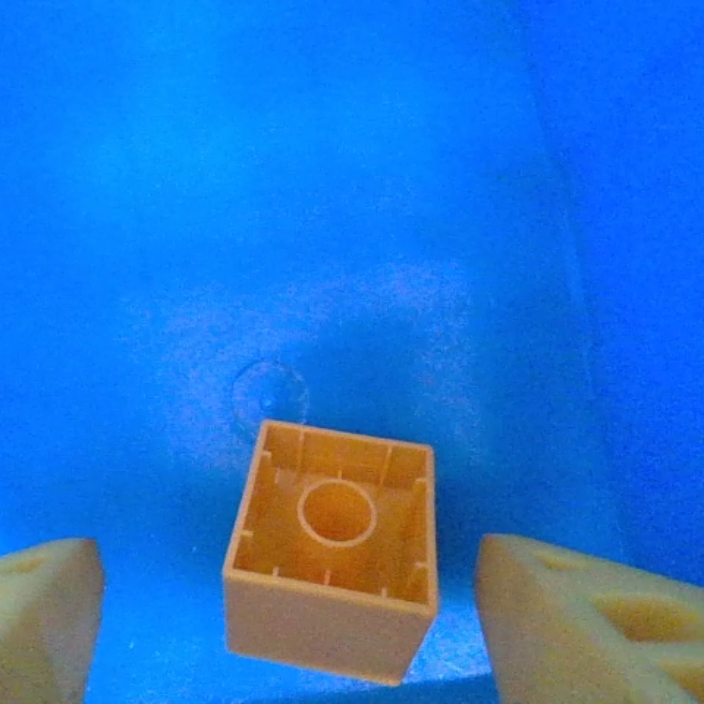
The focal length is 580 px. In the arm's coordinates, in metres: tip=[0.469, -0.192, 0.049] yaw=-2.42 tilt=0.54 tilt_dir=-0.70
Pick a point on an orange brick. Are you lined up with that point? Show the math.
Orange brick: pixel (333, 565)
Where the gripper would land: (286, 569)
Error right in the picture ~ 0.008 m
Error up in the picture ~ 0.001 m
Picture right, in the arm's axes = (cos(yaw), sin(yaw)) = (cos(-2.42), sin(-2.42)) = (-0.751, -0.661)
Picture up, in the arm's axes = (-sin(yaw), cos(yaw)) = (0.661, -0.751)
Move = error right * picture right + error up * picture up = 0.008 * (-0.751, -0.661) + 0.001 * (0.661, -0.751) = (-0.005, -0.006) m
Goal = tip + move = (0.469, -0.192) + (-0.005, -0.006) = (0.464, -0.198) m
Length of the move = sqrt((-0.005)**2 + (-0.006)**2) = 0.008 m
Lined up (within 0.02 m)? 0.008 < 0.02, so yes
